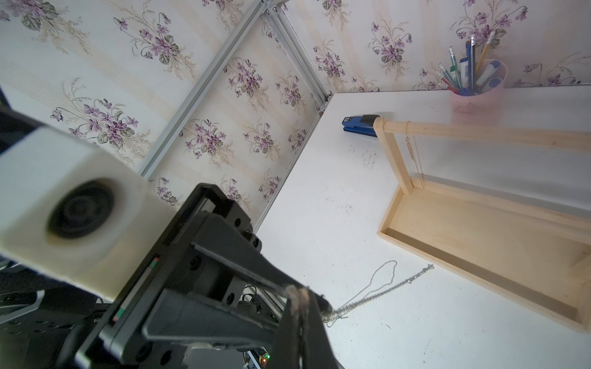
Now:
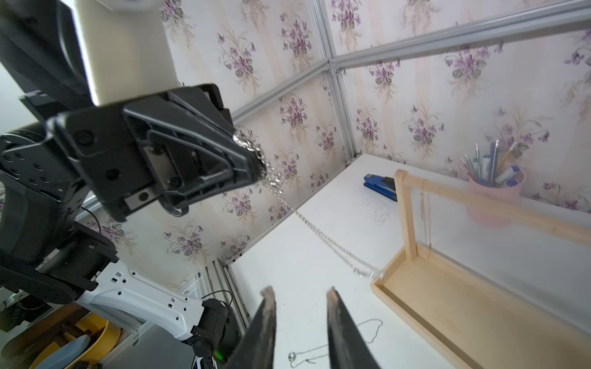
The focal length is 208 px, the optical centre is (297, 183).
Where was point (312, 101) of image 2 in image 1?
[261, 57]
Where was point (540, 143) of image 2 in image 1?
[518, 22]
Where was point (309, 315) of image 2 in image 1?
[329, 277]
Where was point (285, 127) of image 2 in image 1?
[243, 100]
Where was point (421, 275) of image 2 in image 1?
[422, 206]
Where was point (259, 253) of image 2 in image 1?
[265, 236]
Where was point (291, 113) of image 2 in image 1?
[243, 80]
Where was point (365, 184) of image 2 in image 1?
[345, 129]
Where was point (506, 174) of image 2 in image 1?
[487, 73]
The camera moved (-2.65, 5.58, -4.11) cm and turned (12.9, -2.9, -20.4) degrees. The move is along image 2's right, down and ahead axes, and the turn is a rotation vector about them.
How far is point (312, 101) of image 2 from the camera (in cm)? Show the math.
In image 1: (261, 57)
Lens distortion: small, but non-square pixels can throw off triangulation
Depth ≈ 81.9 cm
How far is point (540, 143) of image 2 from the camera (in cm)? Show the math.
In image 1: (518, 22)
Lens distortion: small, but non-square pixels can throw off triangulation
Depth ≈ 47.2 cm
